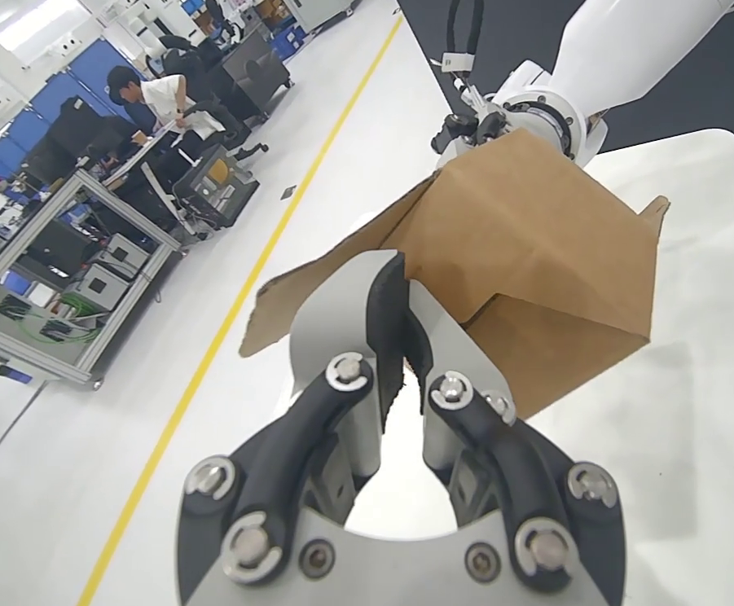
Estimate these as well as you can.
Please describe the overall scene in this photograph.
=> The photograph looks past a two-fingered gripper towards an open brown cardboard box on a white surface, with part of a white robot arm behind it. In the background, a person with dark hair and a white top is seated in a workspace with equipment and carts. A yellow line runs along the pale floor.
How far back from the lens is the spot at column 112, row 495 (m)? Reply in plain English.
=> The spot at column 112, row 495 has a depth from the camera of 1.95 m.
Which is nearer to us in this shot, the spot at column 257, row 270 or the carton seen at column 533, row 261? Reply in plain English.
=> Looking at the spot at column 257, row 270 and the carton seen at column 533, row 261, the camera sits closer to the carton seen at column 533, row 261.
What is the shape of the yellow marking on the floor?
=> A long, straight stripe.
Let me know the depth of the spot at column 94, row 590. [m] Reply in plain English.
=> The spot at column 94, row 590 is at a depth of 1.66 m.
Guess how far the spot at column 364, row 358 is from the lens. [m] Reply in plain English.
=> The spot at column 364, row 358 appears at a camera distance of 0.09 m.
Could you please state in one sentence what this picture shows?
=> The picture shows a robotic gripper in front of a brown cardboard box in a laboratory-like workspace.
